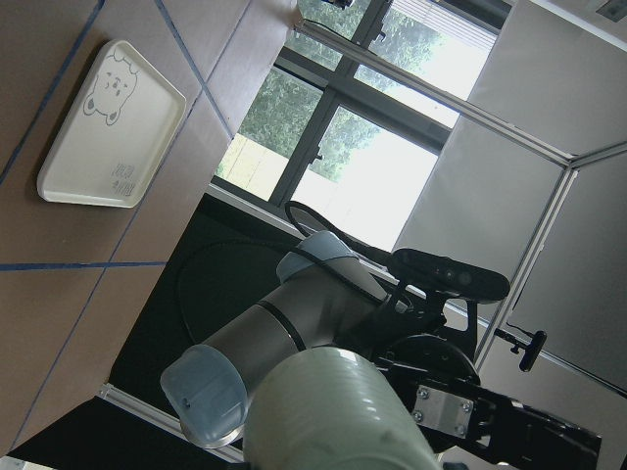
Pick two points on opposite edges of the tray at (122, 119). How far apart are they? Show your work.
True span ≈ 22.3 cm
Edges: (81, 203), (150, 65)
Span in the image = √((150 - 81)² + (203 - 65)²) = 154 px
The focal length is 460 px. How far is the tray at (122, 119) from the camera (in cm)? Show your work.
Depth = focal length · true span / span in the image = 460 · 22.3 / 154 = 66.6 cm
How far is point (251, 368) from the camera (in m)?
0.353
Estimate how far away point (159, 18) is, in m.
0.629
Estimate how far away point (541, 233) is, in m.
1.291
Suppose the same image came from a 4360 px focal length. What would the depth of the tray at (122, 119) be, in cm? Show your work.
Depth = focal length · true span / span in the image = 4360 · 22.3 / 154 = 631.4 cm
